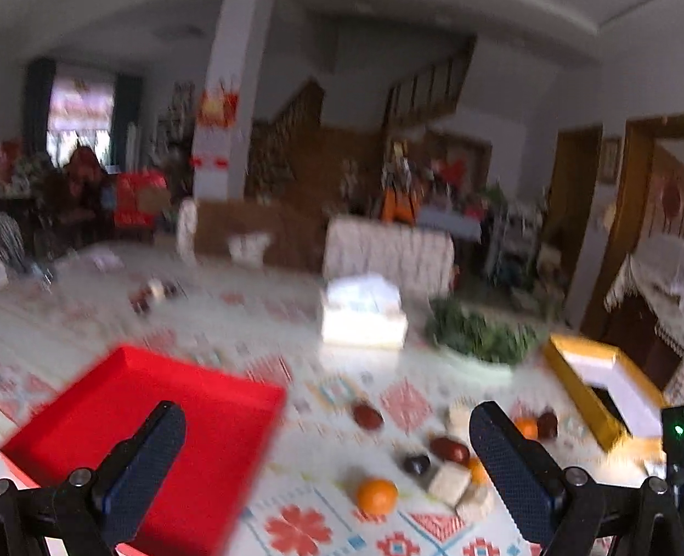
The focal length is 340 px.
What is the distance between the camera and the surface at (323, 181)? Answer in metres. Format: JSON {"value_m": 3.998}
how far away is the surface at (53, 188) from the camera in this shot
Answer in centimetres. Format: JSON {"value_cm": 242.7}
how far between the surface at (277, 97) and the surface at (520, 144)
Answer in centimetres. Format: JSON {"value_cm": 352.3}
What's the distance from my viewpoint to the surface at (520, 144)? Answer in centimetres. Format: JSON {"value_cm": 415.6}
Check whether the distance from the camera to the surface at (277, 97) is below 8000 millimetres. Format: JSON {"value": true}
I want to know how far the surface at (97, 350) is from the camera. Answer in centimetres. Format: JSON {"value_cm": 41.5}
